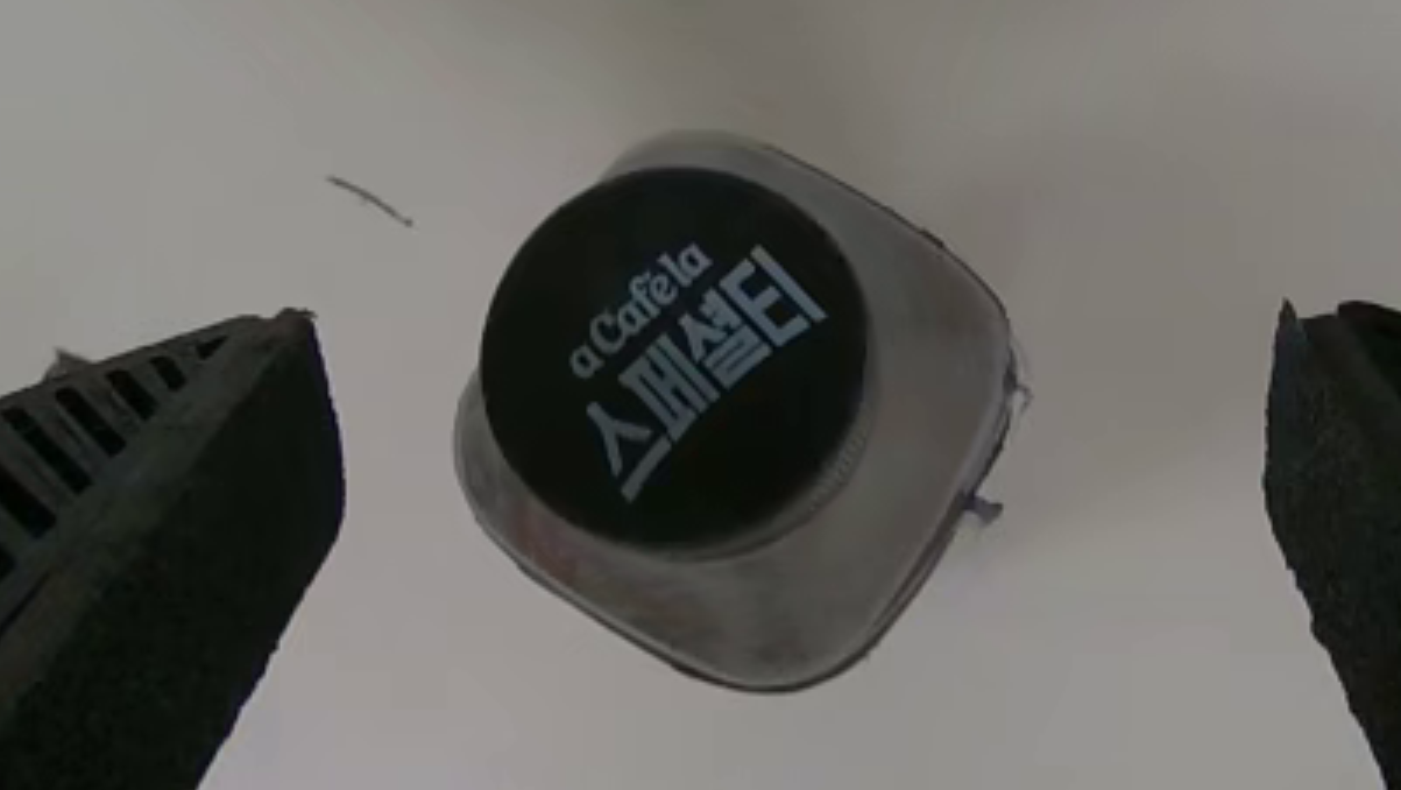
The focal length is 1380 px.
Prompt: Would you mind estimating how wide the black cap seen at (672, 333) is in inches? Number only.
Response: 1.5

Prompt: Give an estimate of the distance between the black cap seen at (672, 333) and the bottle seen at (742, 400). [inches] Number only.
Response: 0.4

